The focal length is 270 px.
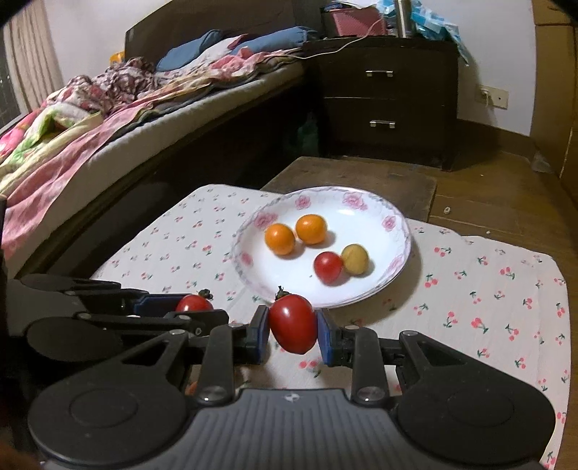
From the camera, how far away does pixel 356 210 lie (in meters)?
0.321

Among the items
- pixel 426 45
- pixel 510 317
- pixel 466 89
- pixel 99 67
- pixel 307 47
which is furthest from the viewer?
pixel 99 67

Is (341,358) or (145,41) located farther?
(145,41)

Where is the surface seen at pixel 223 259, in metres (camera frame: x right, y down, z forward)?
(-0.083, 0.010, 0.321)

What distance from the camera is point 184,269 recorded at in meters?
0.318

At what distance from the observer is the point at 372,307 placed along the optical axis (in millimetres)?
238

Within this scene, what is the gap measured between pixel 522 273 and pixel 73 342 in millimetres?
368

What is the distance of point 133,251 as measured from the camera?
1.182 ft

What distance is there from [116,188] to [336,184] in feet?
1.261

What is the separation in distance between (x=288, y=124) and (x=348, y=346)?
2.931ft

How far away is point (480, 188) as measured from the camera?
773mm

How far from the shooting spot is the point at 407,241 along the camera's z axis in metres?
0.244

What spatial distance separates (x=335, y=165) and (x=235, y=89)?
0.351 m

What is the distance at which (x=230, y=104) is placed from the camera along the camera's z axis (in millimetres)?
581

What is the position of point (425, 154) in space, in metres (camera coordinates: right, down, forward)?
(0.510, -0.367, 0.892)

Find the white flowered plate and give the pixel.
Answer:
(361, 199)

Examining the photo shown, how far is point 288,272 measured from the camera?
0.922 feet

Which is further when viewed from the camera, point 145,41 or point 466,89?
point 145,41
